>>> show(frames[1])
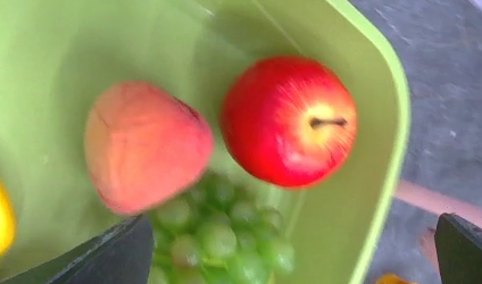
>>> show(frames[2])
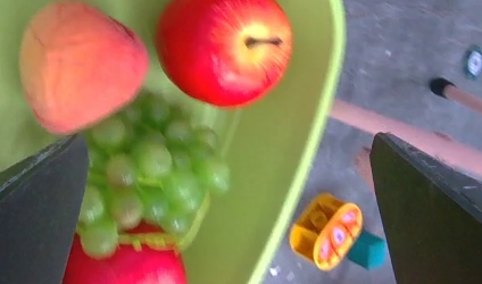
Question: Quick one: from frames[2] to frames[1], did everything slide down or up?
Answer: Down

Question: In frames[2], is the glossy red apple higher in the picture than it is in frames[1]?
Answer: Yes

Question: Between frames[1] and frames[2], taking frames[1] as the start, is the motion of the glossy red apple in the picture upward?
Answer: Yes

